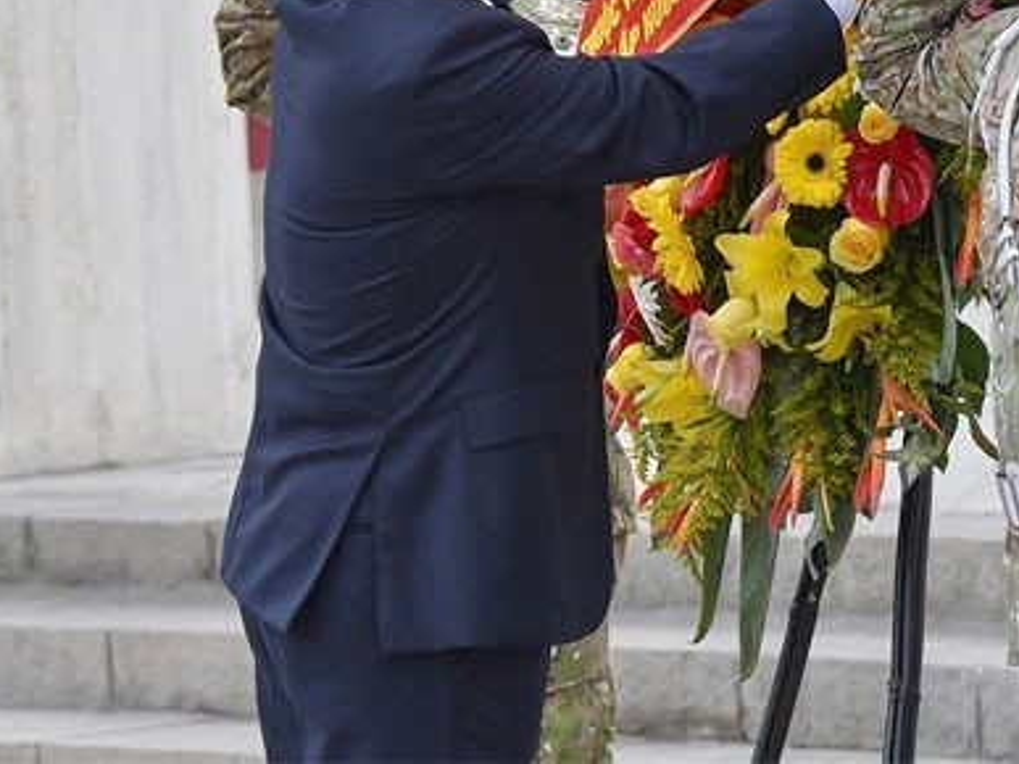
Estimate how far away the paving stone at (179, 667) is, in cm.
1283.6
